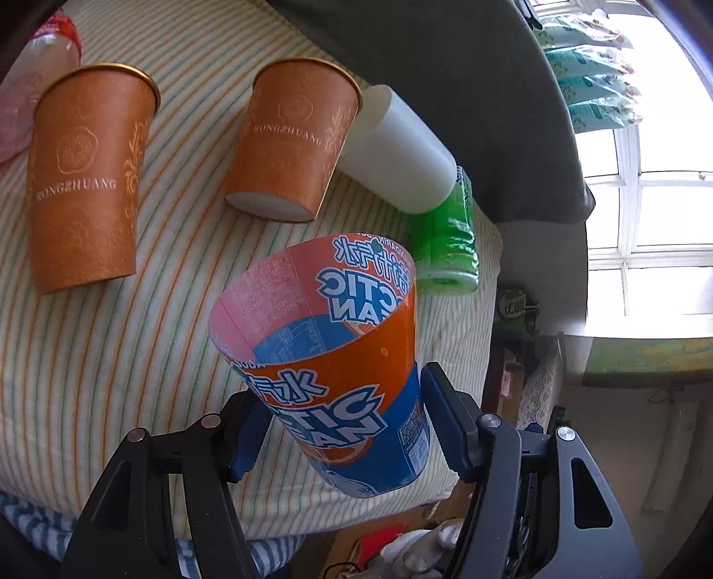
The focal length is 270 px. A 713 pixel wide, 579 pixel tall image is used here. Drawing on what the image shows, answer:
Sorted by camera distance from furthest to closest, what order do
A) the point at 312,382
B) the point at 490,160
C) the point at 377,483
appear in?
the point at 490,160
the point at 377,483
the point at 312,382

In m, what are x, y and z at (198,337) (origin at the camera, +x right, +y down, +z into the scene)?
(-0.084, 0.023, 0.132)

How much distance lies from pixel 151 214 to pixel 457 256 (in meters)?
0.219

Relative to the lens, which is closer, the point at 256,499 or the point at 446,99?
the point at 256,499

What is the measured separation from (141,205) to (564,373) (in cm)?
178.8

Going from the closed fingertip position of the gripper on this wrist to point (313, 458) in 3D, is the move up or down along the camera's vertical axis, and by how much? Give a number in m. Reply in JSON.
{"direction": "down", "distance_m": 0.027}

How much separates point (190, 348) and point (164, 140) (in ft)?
0.404

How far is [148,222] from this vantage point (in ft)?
0.374

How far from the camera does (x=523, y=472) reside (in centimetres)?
6.1

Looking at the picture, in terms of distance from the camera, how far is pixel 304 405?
0.227ft

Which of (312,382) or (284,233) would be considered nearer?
(312,382)

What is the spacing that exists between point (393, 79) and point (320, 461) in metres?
0.367

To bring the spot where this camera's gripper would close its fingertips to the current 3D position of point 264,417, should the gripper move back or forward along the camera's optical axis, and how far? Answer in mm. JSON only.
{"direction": "back", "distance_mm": 38}

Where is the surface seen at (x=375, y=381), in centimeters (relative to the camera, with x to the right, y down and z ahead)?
(0.7, 2.4, 7.2)

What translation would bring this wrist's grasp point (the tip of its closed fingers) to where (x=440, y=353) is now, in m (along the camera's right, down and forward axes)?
(0.100, 0.030, 0.161)

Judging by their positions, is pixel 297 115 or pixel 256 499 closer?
pixel 297 115

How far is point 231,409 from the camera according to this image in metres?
0.081

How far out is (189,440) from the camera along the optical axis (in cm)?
6.3

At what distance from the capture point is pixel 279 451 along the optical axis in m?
0.160

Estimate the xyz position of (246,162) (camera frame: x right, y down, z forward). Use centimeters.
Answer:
(-5.0, -6.4, 11.4)

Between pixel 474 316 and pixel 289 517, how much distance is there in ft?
1.064

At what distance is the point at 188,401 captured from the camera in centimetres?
12.4

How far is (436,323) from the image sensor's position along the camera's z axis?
0.942 ft

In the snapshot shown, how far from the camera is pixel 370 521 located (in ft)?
0.738

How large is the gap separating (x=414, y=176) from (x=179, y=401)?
0.209m

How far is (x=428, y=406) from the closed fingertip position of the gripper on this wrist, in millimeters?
44

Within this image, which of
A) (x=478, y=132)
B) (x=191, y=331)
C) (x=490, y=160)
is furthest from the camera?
(x=490, y=160)
